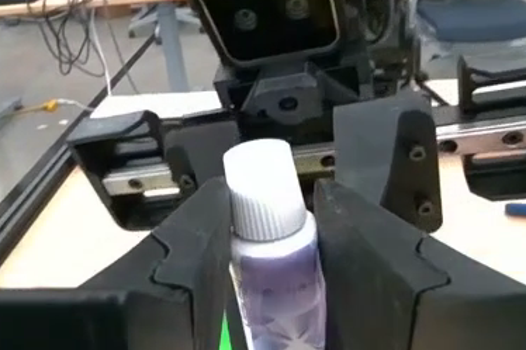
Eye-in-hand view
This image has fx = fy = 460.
How wide does the cap near (259, 162) measure?
1.4 centimetres
Tell me the actual length of the cap near (259, 162).
2.2 centimetres
Compute the depth of the cap near (259, 162) in camera coordinates.
9.8 centimetres
